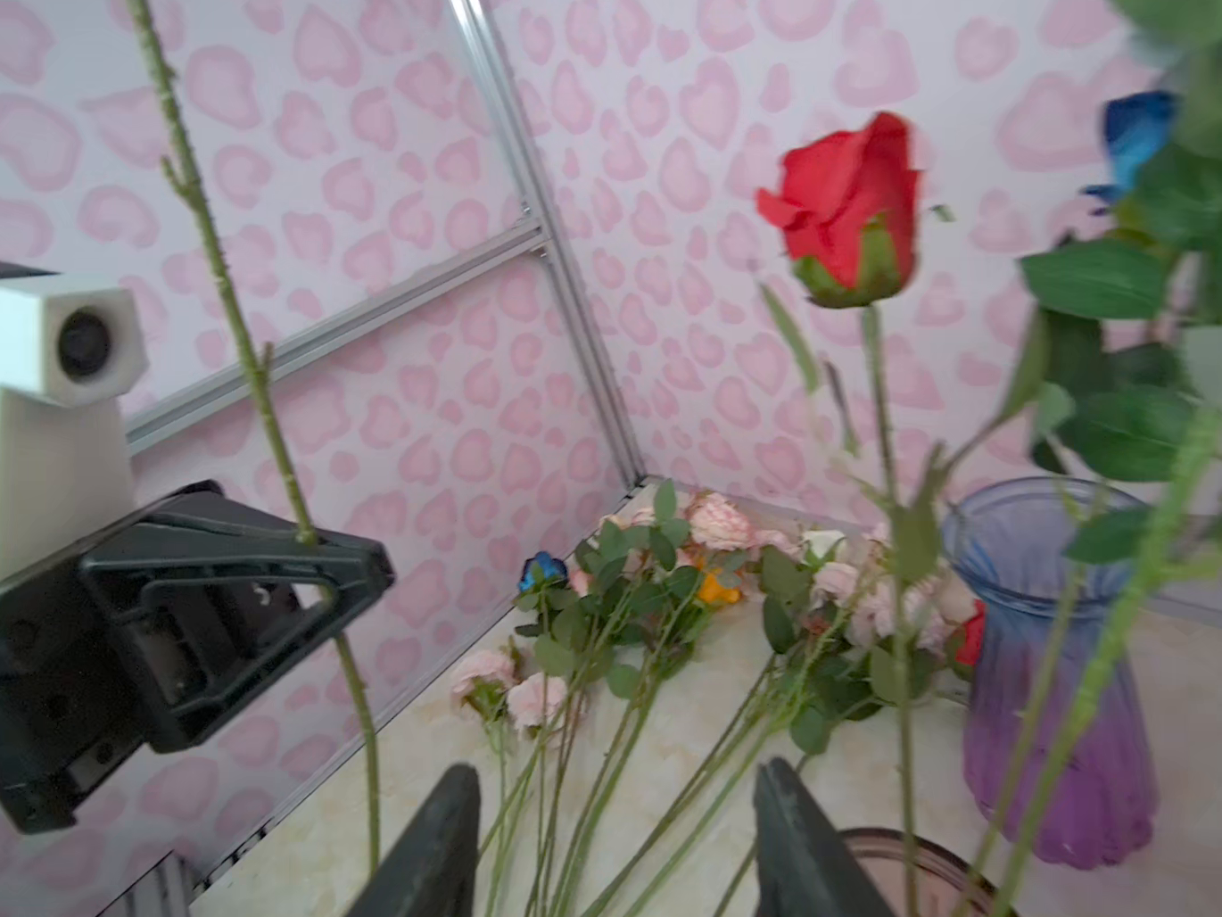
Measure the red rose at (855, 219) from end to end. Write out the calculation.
Actual size ≈ 5.7 cm
Endpoints: (821, 138), (888, 295)
Size in the image = sqrt((888 - 821)^2 + (295 - 138)^2) = 171 px
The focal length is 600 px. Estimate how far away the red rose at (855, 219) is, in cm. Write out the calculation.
Depth = focal length * actual size / size in the image = 600 * 5.7 / 171 = 20.0 cm
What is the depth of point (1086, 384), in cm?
20.9
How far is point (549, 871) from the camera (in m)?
0.488
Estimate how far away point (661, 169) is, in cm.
67.7
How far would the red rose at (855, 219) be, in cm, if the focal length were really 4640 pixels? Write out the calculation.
Depth = focal length * actual size / size in the image = 4640 * 5.7 / 171 = 154.7 cm
